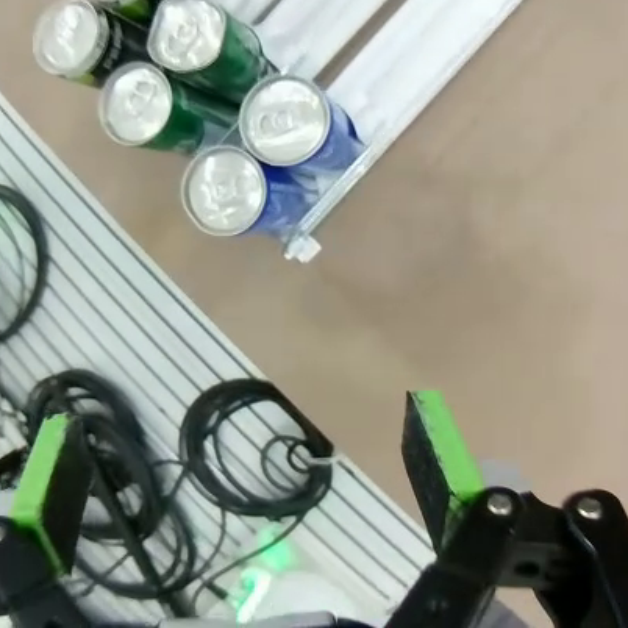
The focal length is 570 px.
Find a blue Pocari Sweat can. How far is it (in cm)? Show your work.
Pixel: (292, 127)
Endpoints: (296, 167), (307, 80)
Size in the image = √((307 − 296)² + (167 − 80)²) = 88 px
True size ≈ 4.9 cm
Depth = focal length × true size / size in the image = 570 × 4.9 / 88 = 31.7 cm
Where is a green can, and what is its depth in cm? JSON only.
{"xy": [199, 42], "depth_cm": 31.5}
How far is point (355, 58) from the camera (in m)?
0.420
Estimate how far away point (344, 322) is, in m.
0.448
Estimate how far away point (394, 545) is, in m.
0.598
